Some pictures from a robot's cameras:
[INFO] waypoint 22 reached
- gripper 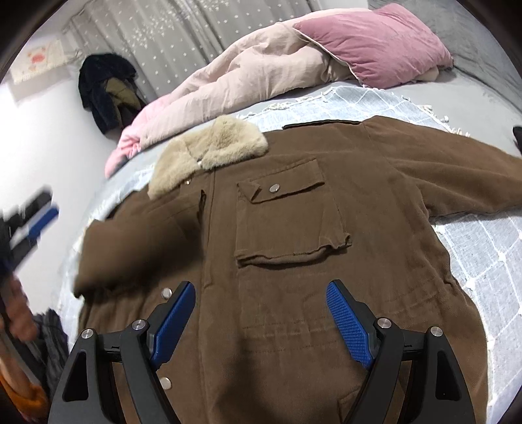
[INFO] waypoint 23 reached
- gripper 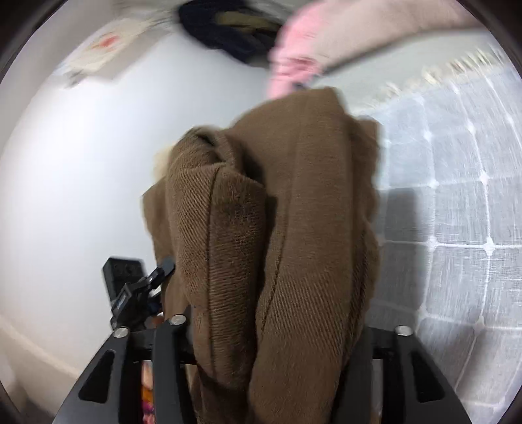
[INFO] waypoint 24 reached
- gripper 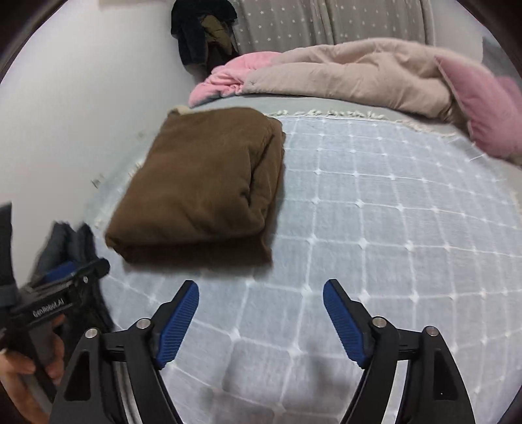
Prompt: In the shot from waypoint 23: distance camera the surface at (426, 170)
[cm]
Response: 16.4 centimeters

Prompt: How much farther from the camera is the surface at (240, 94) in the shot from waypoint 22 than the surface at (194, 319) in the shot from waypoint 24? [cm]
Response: 34.8 centimeters

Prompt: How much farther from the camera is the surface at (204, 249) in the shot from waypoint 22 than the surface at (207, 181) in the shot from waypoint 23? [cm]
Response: 16.6 centimeters

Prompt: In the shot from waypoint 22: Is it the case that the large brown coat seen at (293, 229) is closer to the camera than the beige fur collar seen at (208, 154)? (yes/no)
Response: Yes

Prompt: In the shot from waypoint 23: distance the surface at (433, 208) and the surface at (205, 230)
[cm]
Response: 20.3 centimeters

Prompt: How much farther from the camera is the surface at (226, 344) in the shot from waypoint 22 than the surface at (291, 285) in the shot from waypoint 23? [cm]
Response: 9.4 centimeters

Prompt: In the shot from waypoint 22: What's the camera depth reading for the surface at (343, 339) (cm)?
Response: 13.1 centimeters

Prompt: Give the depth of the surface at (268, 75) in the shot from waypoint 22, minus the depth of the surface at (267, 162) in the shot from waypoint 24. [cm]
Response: 25.6 centimeters

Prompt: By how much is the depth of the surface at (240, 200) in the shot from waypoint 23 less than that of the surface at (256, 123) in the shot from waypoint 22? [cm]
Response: 37.2 centimeters

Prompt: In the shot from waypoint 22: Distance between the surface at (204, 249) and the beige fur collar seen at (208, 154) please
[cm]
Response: 20.8 centimeters

